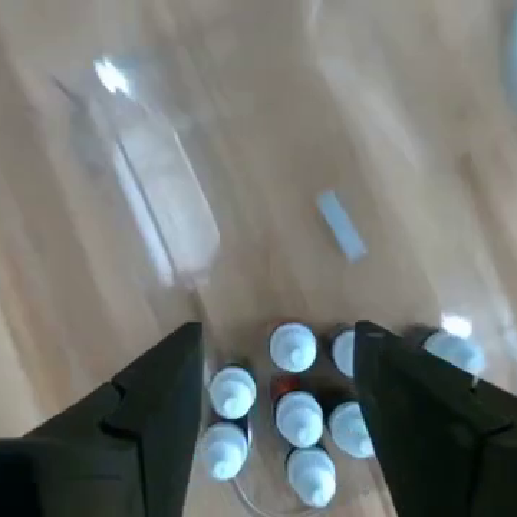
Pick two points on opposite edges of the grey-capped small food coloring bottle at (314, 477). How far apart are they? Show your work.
Real size ≈ 1.9 cm
Opposite edges: (287, 477), (335, 477)
Size in the image = 335 − 287 = 48 px
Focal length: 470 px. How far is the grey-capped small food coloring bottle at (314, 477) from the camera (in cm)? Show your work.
Depth = focal length × real size ÷ size in the image = 470 × 1.9 ÷ 48 = 18.6 cm
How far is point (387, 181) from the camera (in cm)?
21.5
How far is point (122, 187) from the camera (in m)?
0.21
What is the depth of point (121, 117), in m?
0.21
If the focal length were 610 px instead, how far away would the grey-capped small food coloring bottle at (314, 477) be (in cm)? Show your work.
Depth = focal length × real size ÷ size in the image = 610 × 1.9 ÷ 48 = 24.1 cm
